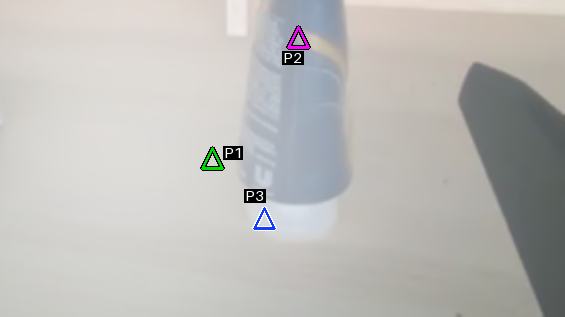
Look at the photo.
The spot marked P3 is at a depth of 320 mm.
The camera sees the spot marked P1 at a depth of 383 mm.
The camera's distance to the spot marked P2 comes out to 252 mm.
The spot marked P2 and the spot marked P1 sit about 148 mm from each other.
